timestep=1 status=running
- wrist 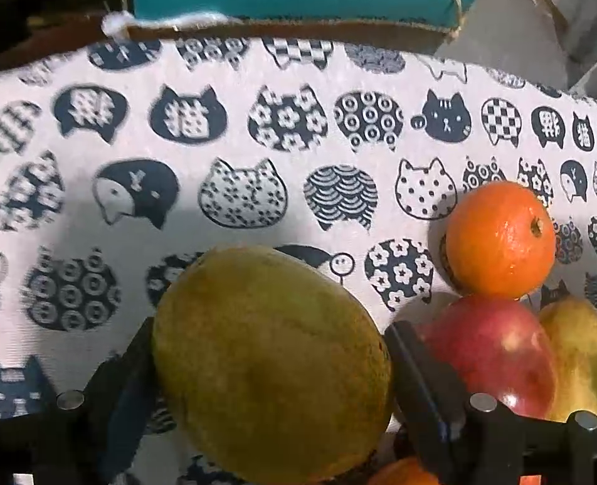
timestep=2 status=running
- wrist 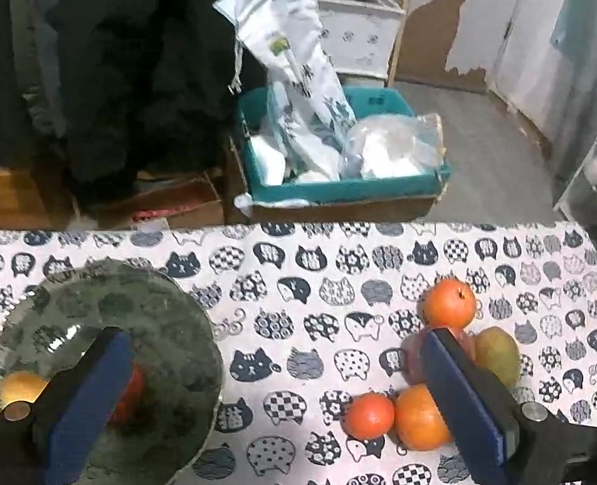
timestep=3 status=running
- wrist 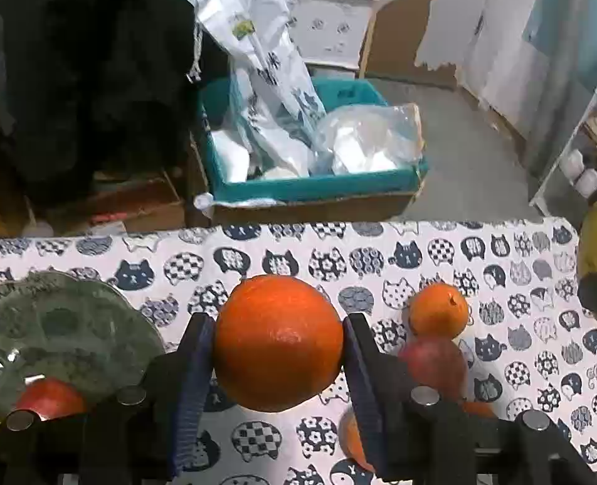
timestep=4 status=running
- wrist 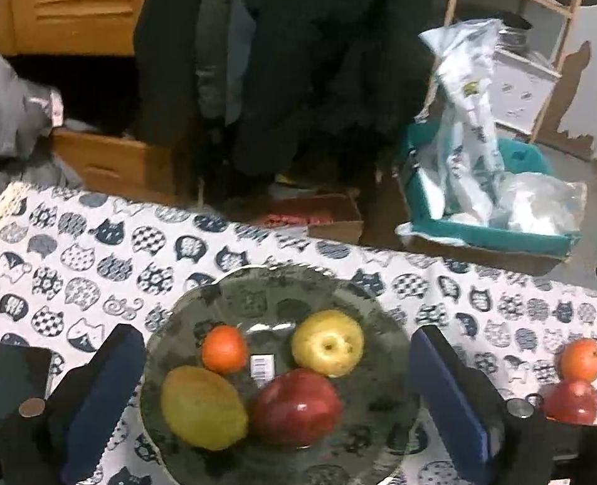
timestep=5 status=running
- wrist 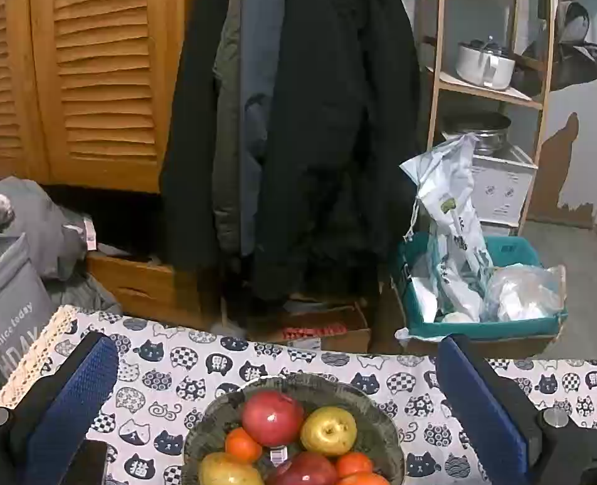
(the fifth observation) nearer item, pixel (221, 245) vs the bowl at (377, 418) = bowl at (377, 418)
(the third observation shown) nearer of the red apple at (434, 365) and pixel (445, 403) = pixel (445, 403)
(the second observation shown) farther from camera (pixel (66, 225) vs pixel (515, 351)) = pixel (66, 225)
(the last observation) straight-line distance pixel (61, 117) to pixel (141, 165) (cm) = 23.3
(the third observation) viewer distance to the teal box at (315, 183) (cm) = 53.5
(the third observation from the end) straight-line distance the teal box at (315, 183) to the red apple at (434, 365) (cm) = 31.3
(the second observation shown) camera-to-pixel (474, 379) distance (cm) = 8.8
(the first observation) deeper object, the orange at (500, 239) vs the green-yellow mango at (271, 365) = orange
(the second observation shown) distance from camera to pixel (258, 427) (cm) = 31.2
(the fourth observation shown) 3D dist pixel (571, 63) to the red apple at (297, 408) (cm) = 184.0
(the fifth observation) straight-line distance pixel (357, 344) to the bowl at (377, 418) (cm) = 46.7
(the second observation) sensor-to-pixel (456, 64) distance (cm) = 165.4
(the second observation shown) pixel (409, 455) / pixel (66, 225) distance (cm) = 90.5
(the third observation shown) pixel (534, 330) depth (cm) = 41.9
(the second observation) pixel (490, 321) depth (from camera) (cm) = 44.8
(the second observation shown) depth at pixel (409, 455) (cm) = 32.7
